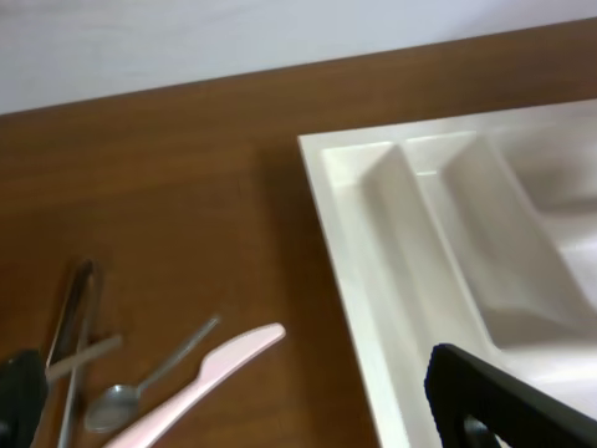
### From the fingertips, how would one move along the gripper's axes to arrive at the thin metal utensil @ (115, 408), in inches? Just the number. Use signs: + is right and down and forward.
-3.8, +7.7, +5.9

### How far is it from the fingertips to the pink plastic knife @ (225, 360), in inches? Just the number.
9.7

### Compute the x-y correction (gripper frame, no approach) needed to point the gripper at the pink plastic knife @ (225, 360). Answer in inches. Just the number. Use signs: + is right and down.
-0.4, +6.8

